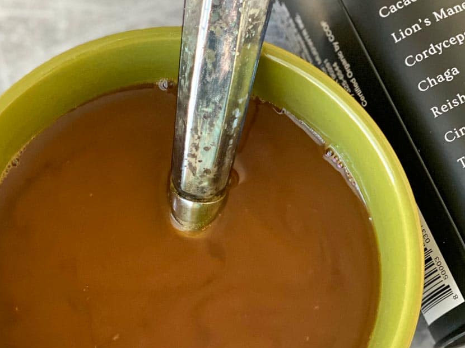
The vector from the surface at (35, 41) to the tarnished metal utensil located at (218, 60) has a length of 3.6 inches.
The distance from the camera to the barcode located at (436, 281) is 9.4 inches.
The distance of the brown liquid in mug located at (170, 291) from the barcode located at (436, 281) is about 2.4 inches.
The real-world distance between the surface at (172, 347) and the surface at (66, 182) is approximately 1.6 inches.
The depth of the tarnished metal utensil is 7.6 inches.
